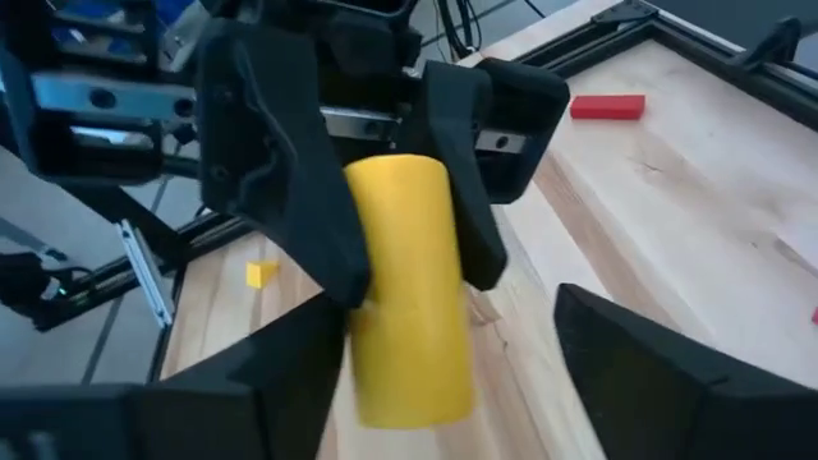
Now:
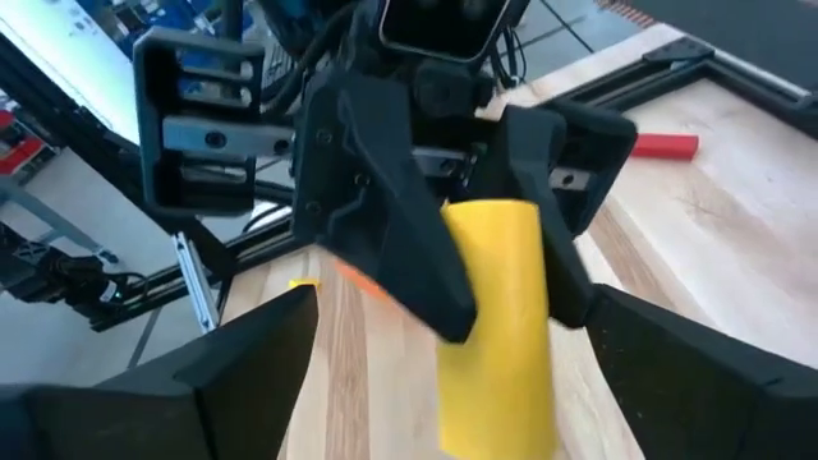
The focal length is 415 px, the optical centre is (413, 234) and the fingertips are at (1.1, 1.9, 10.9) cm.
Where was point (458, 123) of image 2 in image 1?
[382, 82]
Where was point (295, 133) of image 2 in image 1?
[195, 91]
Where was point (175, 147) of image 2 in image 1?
[54, 107]
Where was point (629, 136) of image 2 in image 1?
[560, 93]
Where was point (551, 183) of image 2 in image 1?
[480, 144]
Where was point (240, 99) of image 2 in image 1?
[132, 53]
